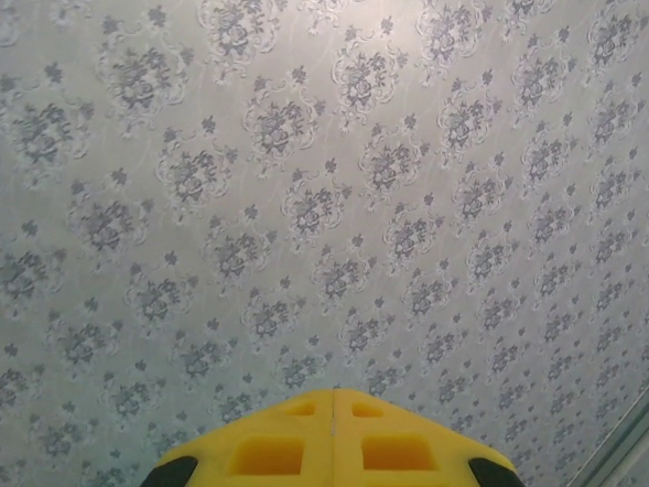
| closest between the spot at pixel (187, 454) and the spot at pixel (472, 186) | the spot at pixel (187, 454) |
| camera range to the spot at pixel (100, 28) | 318mm |
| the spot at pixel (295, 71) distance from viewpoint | 367mm |
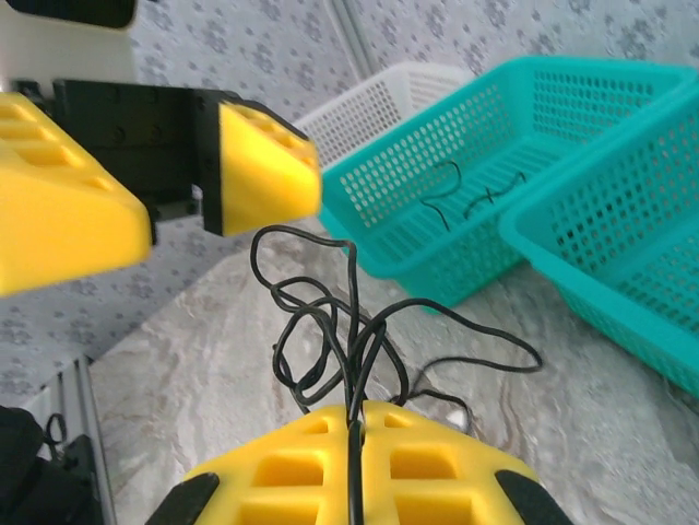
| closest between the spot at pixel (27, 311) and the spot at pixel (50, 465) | the spot at pixel (50, 465) |
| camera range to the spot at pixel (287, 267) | 630mm |
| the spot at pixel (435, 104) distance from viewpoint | 568mm |
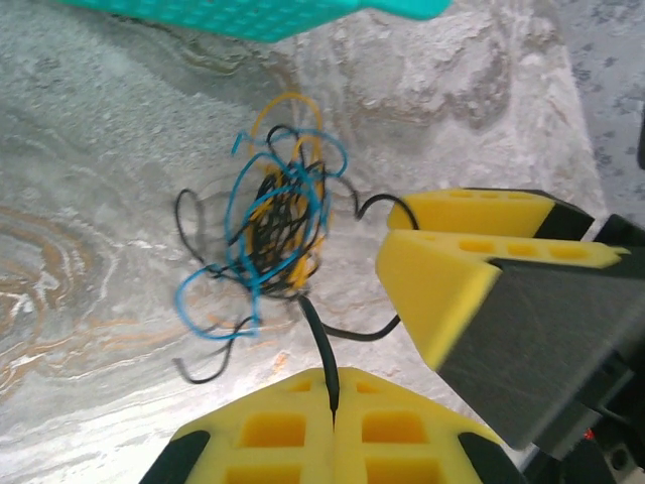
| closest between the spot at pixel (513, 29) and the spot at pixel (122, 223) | the spot at pixel (122, 223) |
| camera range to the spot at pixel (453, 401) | 301mm |
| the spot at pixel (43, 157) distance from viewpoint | 170mm |
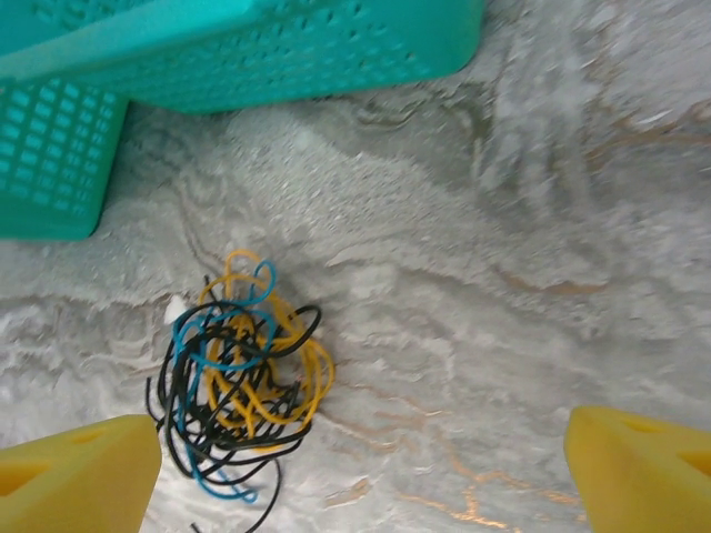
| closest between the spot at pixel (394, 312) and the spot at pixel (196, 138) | the spot at pixel (394, 312) |
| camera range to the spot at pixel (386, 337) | 190mm |
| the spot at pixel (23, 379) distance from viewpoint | 331mm |
